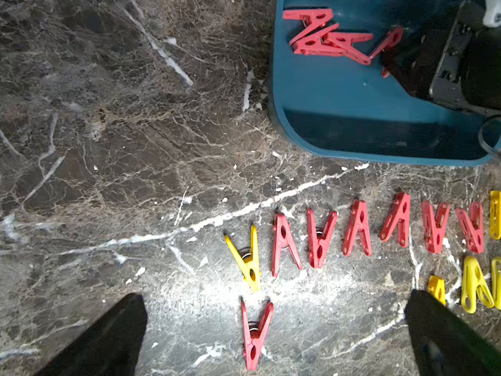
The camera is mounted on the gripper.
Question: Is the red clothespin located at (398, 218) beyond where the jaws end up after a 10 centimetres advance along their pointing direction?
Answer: Yes

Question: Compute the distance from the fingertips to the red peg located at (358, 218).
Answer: 20.8 centimetres

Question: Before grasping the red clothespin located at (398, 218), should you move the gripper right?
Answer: Yes

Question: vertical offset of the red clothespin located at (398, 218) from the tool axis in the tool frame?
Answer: Down 10.7 centimetres

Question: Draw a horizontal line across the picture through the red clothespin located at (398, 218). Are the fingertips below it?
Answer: Yes

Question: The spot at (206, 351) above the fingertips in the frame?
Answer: No

